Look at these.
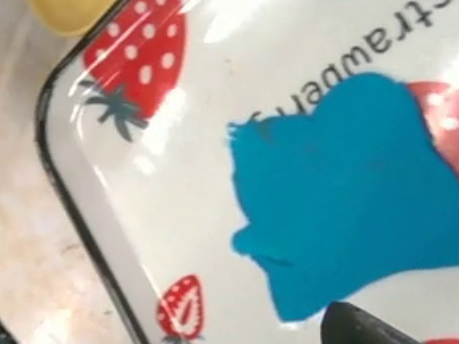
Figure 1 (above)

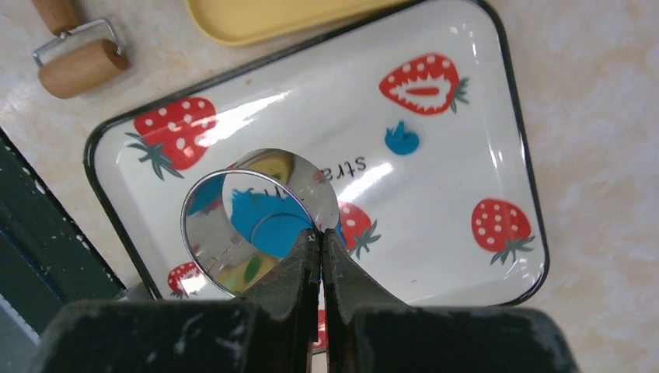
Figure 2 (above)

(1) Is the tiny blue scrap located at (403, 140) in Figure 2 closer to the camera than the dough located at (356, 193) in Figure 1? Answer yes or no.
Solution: Yes
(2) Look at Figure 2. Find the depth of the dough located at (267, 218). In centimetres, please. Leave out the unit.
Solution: 29.7
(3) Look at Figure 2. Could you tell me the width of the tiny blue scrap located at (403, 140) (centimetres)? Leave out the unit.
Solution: 2.8
